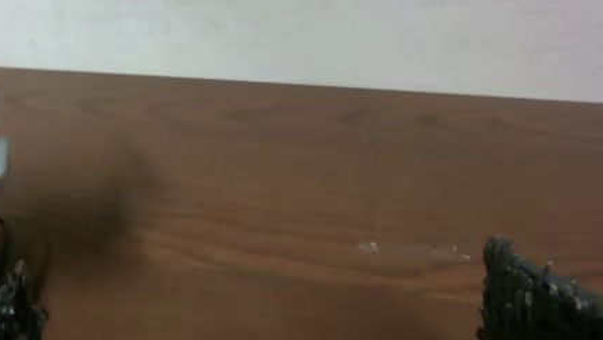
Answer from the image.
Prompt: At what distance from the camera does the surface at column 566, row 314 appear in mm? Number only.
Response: 78

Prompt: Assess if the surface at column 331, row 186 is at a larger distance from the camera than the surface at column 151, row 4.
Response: No.

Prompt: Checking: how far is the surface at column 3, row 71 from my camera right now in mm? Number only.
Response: 621

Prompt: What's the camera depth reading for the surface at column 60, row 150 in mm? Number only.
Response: 452

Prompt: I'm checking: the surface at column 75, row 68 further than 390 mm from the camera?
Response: Yes.

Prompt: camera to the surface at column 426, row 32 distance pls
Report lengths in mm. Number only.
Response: 571

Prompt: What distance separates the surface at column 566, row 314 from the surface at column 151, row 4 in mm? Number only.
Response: 602

